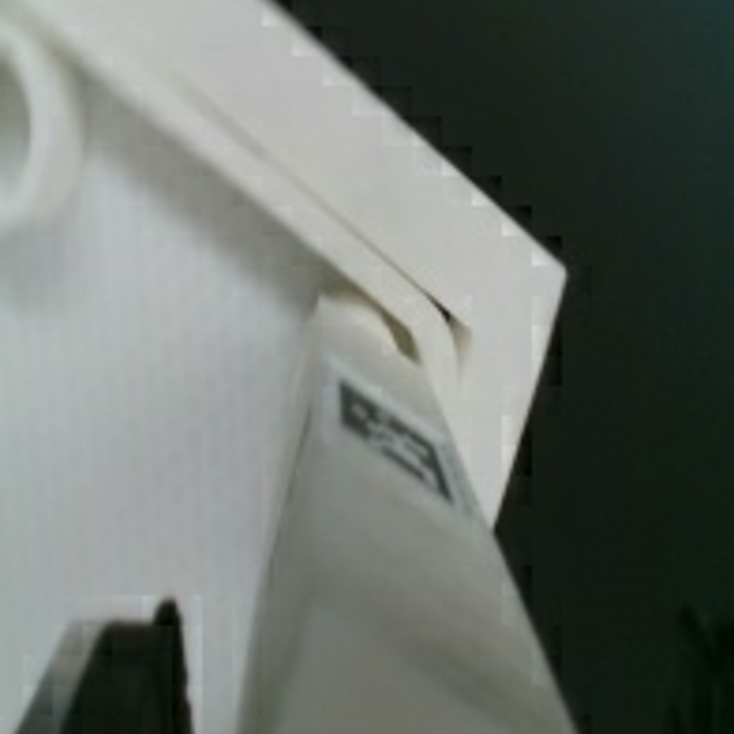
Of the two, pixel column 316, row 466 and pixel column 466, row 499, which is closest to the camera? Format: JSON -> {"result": "pixel column 316, row 466"}
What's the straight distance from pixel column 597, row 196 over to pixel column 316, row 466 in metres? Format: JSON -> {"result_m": 0.145}
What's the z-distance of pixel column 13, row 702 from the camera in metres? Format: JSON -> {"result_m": 0.191}
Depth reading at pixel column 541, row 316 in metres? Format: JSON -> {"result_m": 0.167}
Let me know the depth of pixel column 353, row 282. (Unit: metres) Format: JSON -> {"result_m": 0.170}
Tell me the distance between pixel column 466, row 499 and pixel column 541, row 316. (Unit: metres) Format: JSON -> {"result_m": 0.076}
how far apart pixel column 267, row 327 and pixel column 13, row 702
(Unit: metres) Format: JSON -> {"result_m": 0.104}
